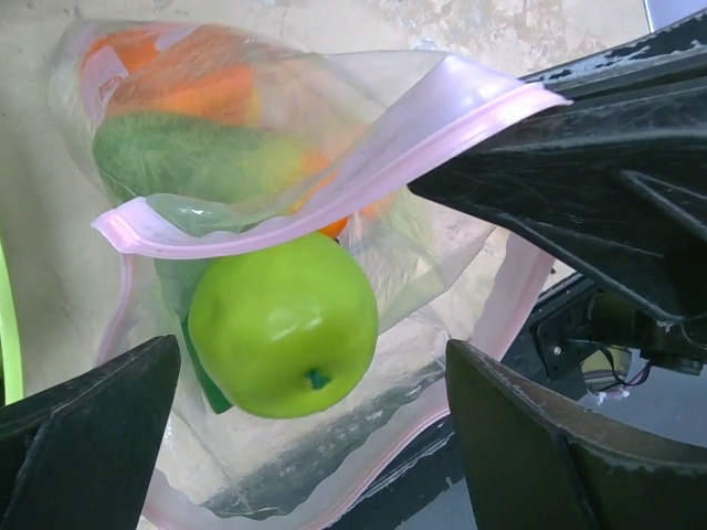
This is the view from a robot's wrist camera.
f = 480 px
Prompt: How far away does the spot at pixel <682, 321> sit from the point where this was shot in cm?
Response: 11.4 cm

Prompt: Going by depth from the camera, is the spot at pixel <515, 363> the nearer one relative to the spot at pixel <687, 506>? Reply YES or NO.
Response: NO

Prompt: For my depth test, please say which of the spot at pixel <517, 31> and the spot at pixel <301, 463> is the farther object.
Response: The spot at pixel <517, 31>

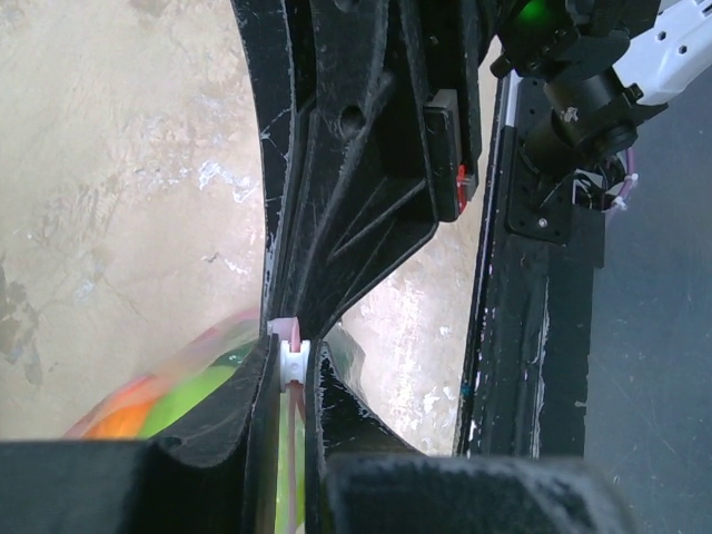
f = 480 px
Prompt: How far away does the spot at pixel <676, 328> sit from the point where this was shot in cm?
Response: 52.5 cm

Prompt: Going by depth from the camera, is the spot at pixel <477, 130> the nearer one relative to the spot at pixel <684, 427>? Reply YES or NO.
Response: YES

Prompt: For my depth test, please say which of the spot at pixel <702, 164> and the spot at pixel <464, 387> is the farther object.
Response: The spot at pixel <702, 164>

